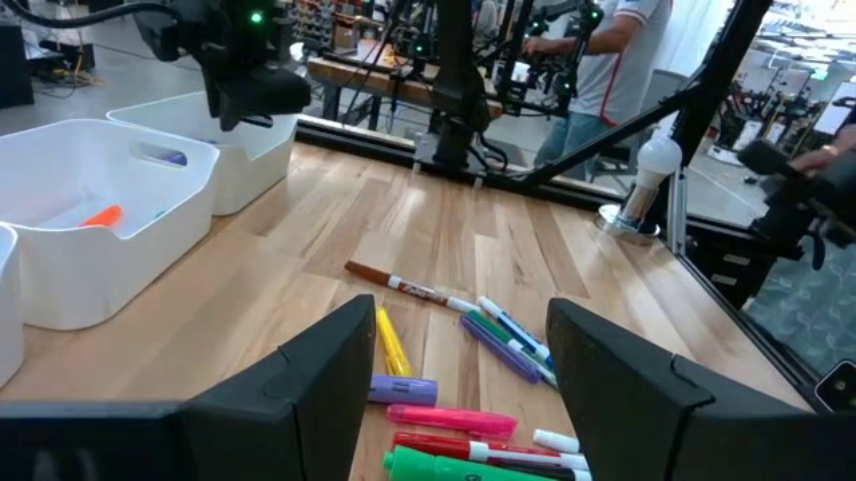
Determine whether the gripper lies to the right or left of the purple marker at x=498, y=346 in image coordinates.
left
To open up space between the gripper and the red marker at x=476, y=452, which way should the gripper move sideways?
left
Hey, how would you shift the yellow highlighter marker at x=399, y=368 so it ends up where the purple marker at x=498, y=346 is? Use the camera's left/right, up/down and forward/back. I need it in centimeters. No need to be exact. Use signs: + is left and down and forward.
(-8, 0, 5)
Compared to the red marker at x=476, y=452, is the purple marker at x=498, y=346 down or up on screen?
up
